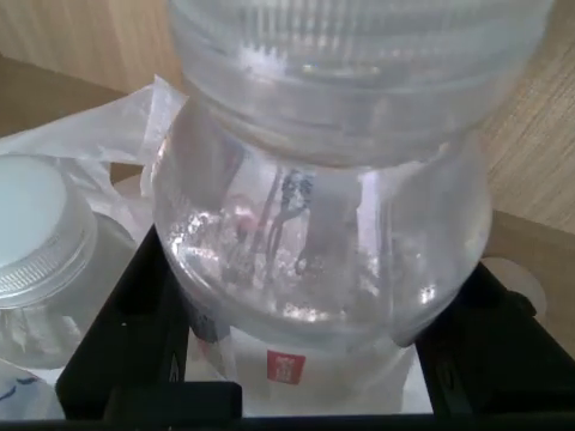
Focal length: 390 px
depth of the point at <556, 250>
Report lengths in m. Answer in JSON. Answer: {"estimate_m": 0.344}
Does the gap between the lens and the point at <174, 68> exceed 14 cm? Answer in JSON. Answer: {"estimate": true}
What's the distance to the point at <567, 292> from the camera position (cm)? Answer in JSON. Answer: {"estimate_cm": 32.8}
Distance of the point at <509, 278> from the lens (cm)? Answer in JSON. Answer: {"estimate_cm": 33.5}
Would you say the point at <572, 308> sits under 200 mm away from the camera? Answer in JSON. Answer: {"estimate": false}
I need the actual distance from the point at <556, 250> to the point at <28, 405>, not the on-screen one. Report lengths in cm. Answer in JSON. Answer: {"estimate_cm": 39.5}
